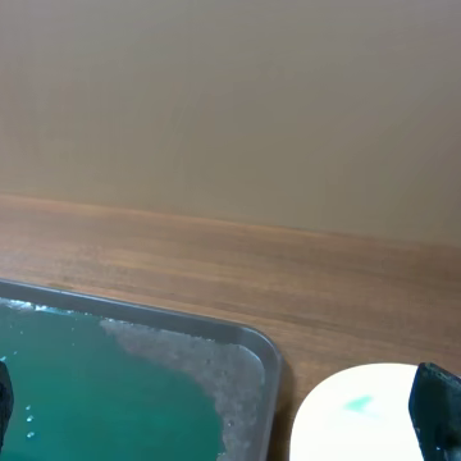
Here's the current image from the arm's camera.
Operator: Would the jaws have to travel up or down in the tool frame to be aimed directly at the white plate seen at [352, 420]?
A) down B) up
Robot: A
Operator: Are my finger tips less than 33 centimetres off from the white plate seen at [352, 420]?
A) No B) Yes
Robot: B
